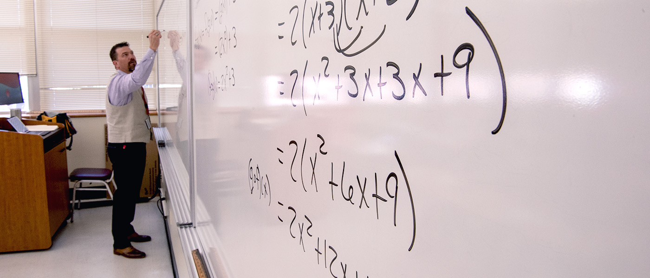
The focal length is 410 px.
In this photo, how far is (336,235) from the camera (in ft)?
1.31

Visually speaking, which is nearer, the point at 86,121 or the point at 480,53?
the point at 480,53

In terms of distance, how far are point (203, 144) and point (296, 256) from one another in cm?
75

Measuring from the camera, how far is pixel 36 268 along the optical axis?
8.63ft

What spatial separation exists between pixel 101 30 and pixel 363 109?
4594 mm

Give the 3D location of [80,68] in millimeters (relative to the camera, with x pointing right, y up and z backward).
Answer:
(-2456, 705, -4156)

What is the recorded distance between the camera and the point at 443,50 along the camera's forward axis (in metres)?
0.25

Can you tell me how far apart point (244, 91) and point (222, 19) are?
255 mm

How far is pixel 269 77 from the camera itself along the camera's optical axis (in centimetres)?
58

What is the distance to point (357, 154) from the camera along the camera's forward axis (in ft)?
1.15

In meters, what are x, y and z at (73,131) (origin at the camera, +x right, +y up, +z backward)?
(-2.17, 0.07, -3.57)

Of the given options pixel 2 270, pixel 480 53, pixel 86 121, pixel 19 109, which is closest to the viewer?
pixel 480 53

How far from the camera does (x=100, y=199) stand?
397 cm

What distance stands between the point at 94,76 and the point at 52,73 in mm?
380

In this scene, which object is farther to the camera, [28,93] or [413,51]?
[28,93]

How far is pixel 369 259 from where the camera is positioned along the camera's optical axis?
343mm

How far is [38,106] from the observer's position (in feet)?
13.5

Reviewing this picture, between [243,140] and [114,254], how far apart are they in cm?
263

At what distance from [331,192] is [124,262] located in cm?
281

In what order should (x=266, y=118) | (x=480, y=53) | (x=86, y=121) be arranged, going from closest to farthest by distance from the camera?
(x=480, y=53) → (x=266, y=118) → (x=86, y=121)

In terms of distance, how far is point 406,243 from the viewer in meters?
0.29

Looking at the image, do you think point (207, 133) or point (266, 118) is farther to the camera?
point (207, 133)

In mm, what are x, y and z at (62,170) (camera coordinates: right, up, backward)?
(-2051, -245, -3238)
